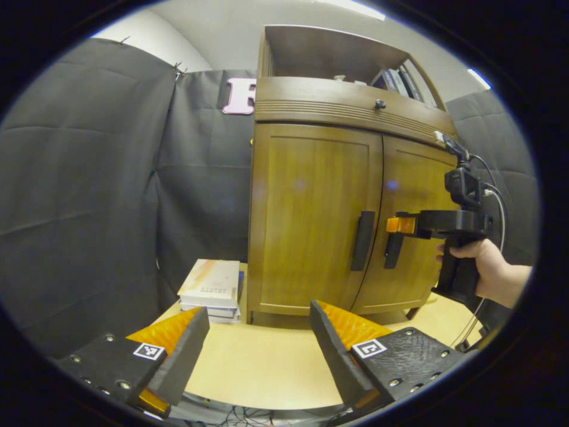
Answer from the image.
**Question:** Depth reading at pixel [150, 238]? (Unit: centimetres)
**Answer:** 73.3 cm

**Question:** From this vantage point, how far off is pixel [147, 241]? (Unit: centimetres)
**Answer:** 70.8 cm

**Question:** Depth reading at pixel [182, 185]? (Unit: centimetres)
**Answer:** 83.4 cm

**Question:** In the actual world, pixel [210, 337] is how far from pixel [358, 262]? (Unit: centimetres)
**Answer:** 48.5 cm

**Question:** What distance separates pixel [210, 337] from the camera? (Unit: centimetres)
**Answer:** 42.3 cm

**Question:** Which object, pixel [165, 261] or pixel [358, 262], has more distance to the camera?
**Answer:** pixel [165, 261]

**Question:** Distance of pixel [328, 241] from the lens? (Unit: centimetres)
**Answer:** 42.6 cm

